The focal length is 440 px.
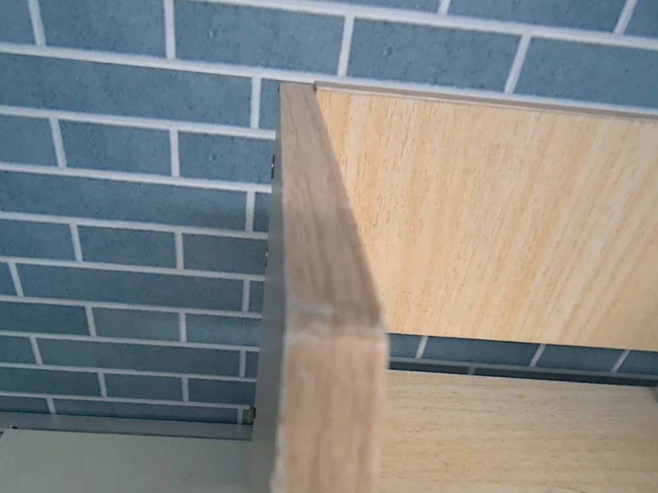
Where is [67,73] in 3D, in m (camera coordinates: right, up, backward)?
(-0.193, 0.119, -0.325)

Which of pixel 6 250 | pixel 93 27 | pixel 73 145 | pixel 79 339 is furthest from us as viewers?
pixel 79 339

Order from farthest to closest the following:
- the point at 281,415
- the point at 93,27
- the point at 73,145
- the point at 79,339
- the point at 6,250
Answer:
the point at 79,339
the point at 6,250
the point at 73,145
the point at 93,27
the point at 281,415

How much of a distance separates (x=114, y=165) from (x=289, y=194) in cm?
32.6

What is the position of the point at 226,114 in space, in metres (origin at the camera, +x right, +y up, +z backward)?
(-0.081, 0.093, -0.347)

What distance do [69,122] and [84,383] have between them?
271 millimetres

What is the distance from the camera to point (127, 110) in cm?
34.0

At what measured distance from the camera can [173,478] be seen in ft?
1.34

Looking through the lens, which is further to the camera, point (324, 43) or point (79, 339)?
point (79, 339)

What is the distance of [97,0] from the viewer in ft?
1.01

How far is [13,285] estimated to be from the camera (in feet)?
1.30

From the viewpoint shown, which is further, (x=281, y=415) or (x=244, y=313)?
(x=244, y=313)

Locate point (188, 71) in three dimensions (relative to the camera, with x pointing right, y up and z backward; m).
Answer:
(-0.105, 0.119, -0.333)

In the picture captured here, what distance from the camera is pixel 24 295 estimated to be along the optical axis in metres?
0.40

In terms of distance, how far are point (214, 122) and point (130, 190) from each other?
0.301ft

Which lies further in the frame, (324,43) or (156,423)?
(156,423)

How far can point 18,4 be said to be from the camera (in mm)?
304

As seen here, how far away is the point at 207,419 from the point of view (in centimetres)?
49.3

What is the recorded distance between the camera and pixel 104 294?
40.9cm

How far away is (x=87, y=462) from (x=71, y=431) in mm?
46

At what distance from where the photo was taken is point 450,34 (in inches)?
13.45

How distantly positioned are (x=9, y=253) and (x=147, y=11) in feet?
0.79

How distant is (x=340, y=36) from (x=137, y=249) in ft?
0.77
